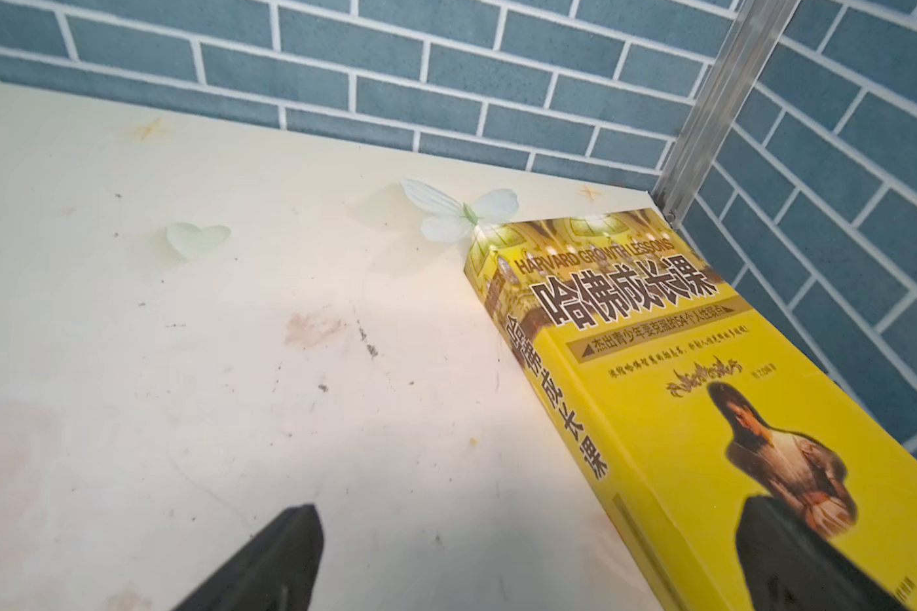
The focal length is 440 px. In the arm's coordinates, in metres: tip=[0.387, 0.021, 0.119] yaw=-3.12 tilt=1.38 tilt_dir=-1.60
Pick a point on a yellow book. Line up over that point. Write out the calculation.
Yellow book: pixel (732, 390)
Spot straight below the gripper: below the picture
Error right in the picture ≈ 0.144 m
Error up in the picture ≈ 0.115 m
Picture right, in the arm's axes = (cos(yaw), sin(yaw)) = (cos(-3.12), sin(-3.12)) = (-1.000, -0.022)
Picture up, in the arm's axes = (-sin(yaw), cos(yaw)) = (0.022, -1.000)
Move = error right × picture right + error up × picture up = 0.144 × (-1.000, -0.022) + 0.115 × (0.022, -1.000) = (-0.141, -0.118) m
New position = tip + move = (0.387, 0.021) + (-0.141, -0.118) = (0.246, -0.097) m
Length of the move = √((-0.141)² + (-0.118)²) = 0.184 m
Lined up before the move (within 0.02 m)? 0.184 ≥ 0.02, so no
